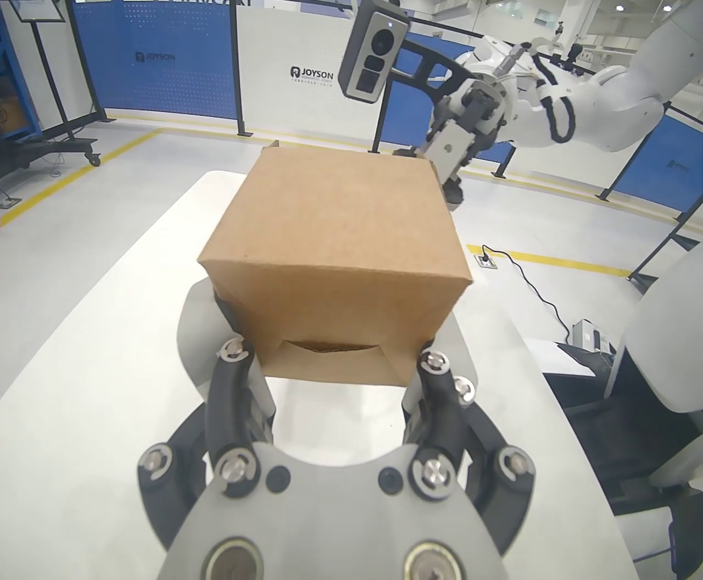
Question: Depth reading at the surface at [514, 486], in cm?
Answer: 6 cm

Question: how about the surface at [424, 38], is it farther than 90 cm from the camera
(Y/N)
Answer: Y

Question: Looking at this photo, would you say the surface at [474, 418] is nearer to the camera than the surface at [413, 99]? (Y/N)
Answer: Y

Question: Give the range difference of the surface at [577, 300] relative to the surface at [194, 268]. In cm, please.
Answer: 114 cm

